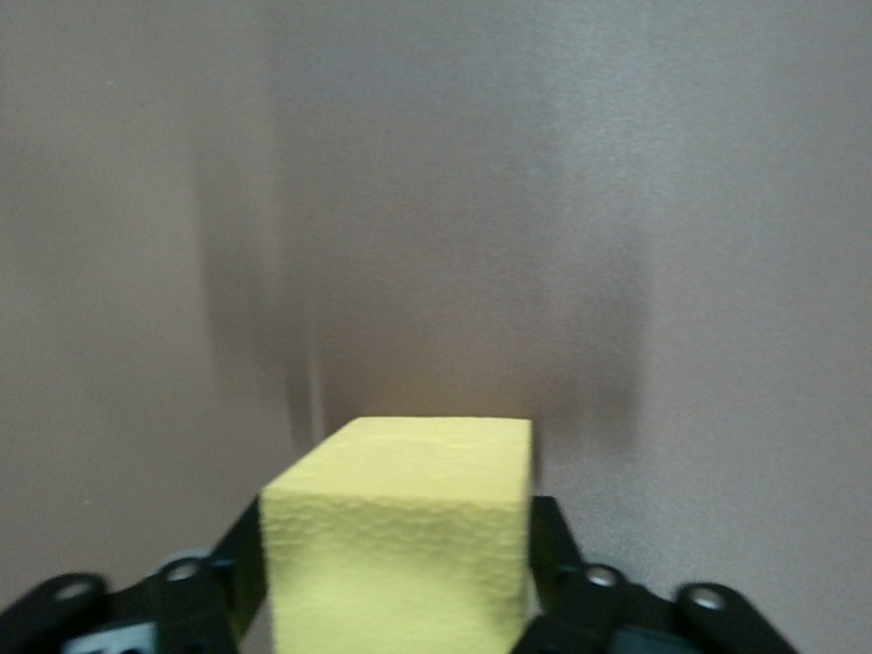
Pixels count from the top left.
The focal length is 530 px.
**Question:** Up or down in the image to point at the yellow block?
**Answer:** up

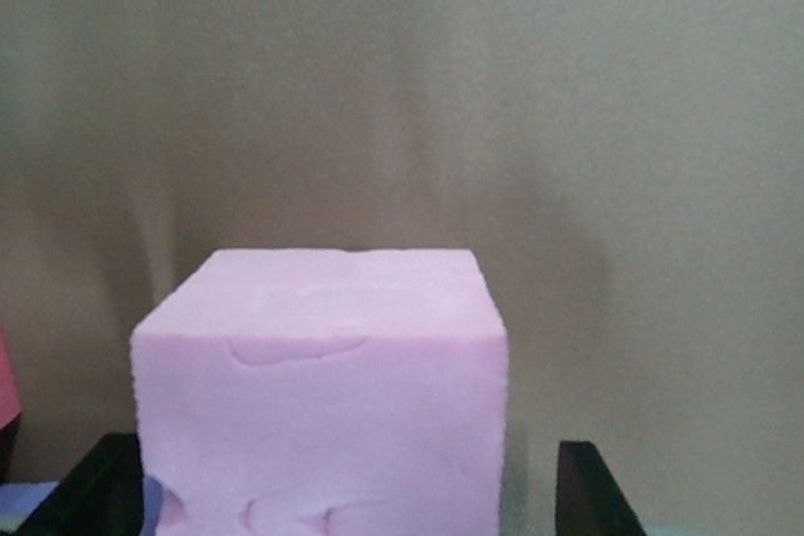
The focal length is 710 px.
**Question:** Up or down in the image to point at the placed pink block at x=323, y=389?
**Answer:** up

